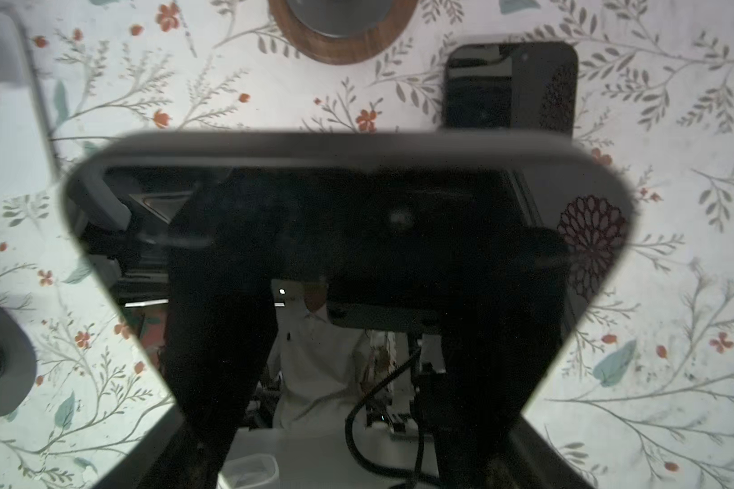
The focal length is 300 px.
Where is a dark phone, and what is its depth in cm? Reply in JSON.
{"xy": [507, 83], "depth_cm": 17.0}
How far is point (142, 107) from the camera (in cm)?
20.0
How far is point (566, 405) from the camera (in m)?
0.192
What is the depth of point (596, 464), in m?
0.194
